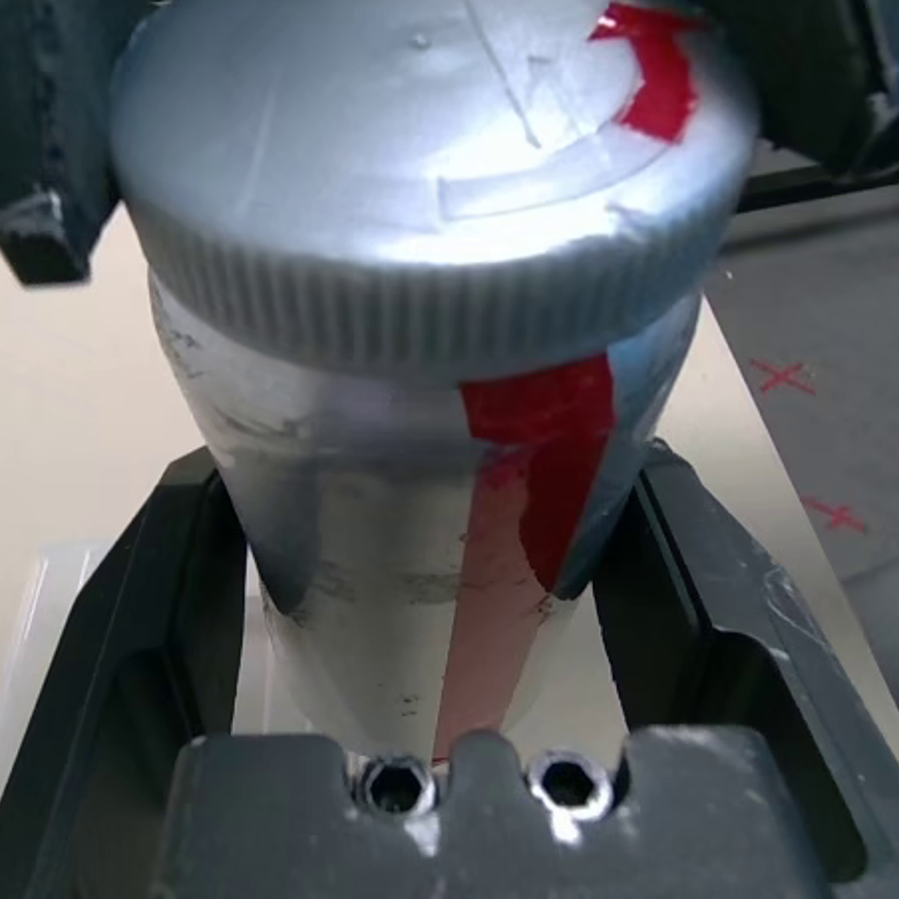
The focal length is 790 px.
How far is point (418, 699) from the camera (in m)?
0.117
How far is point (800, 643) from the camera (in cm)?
8.4
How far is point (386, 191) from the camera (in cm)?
6.2
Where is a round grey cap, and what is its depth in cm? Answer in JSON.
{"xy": [462, 162], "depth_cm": 6.3}
